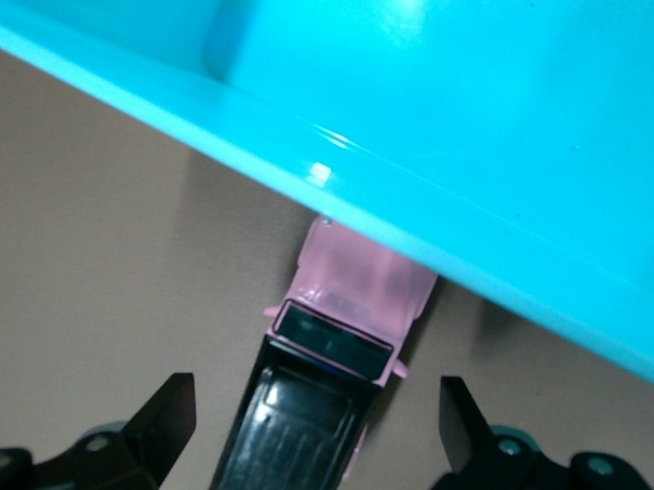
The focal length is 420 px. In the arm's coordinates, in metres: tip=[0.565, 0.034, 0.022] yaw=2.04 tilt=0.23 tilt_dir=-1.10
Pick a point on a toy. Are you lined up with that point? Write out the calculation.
Toy: pixel (334, 348)
Where the gripper would land: (320, 384)
Error right in the image ≈ 0.010 m
Error up in the image ≈ 0.021 m
Image right, in the arm's axes = (cos(yaw), sin(yaw)) = (cos(2.04), sin(2.04)) = (-0.452, 0.892)
Image up, in the arm's axes = (-sin(yaw), cos(yaw)) = (-0.892, -0.452)
Move = error right × image right + error up × image up = 0.010 × (-0.452, 0.892) + 0.021 × (-0.892, -0.452) = (-0.023, -0.001) m
Target = tip + move = (0.565, 0.034) + (-0.023, -0.001) = (0.542, 0.033) m
Distance to move = √((-0.023)² + (-0.001)²) = 0.023 m
Lined up (within 0.02 m)? 0.023 ≥ 0.02, so no
